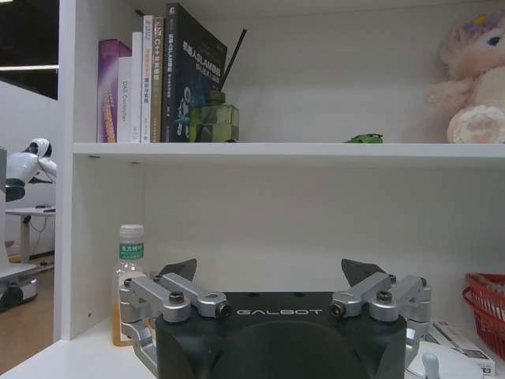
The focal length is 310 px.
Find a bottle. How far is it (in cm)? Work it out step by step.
Pixel: (215, 120)
Opposite edges: (189, 116), (238, 116)
Span in the image = 238 - 189 = 49 px
Physical span ≈ 9.5 cm
Depth = focal length * physical span / span in the image = 310 * 9.5 / 49 = 60.1 cm
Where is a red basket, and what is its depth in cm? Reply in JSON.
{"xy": [486, 303], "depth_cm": 53.8}
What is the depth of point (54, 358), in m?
0.482
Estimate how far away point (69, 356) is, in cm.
48.8
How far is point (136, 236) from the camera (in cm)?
53.8
